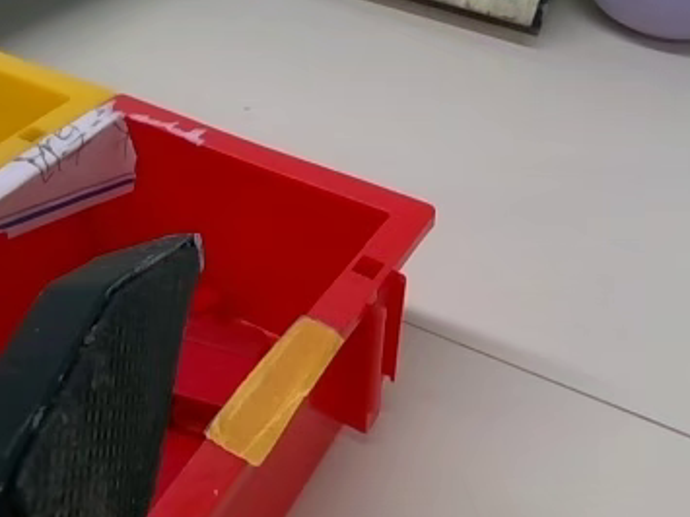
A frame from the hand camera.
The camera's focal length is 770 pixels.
> Is the spot at pixel [473, 37] nearer to the camera than the spot at pixel [298, 226], or the other way round?
The spot at pixel [298, 226].
> depth from camera for the spot at pixel [228, 187]
Roughly is fine. Don't use digits.
Twenty-five centimetres.
> Find the depth of the spot at pixel [409, 49]. Roughly is fine. Don't use digits.
Forty-seven centimetres.
> Need depth of the spot at pixel [76, 185] from the camera. Roughly is fine. Don't use digits.
Twenty-four centimetres.
> If you stretched a string from the spot at pixel [473, 37] straight to the spot at pixel [76, 185], how long would it be? Roughly is fine. Don't use digits.
Thirty-two centimetres.
